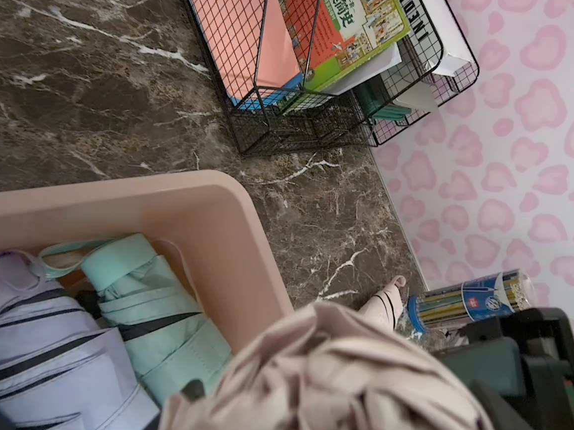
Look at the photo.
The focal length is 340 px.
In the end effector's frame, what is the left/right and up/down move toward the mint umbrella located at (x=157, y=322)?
124 mm to the left, then 86 mm down
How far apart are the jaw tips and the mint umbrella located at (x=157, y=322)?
188 mm
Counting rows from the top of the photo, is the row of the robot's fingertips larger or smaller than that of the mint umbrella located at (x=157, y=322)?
larger
